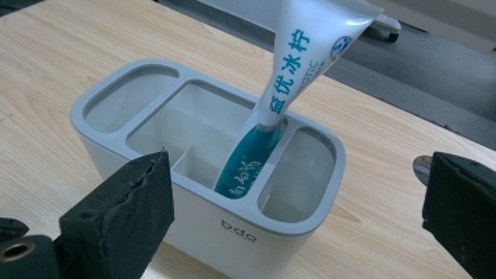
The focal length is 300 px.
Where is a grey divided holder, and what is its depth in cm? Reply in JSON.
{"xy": [156, 108], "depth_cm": 17.7}
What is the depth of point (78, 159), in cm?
27.1
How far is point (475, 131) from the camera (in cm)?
136.2
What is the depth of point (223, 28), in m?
1.439
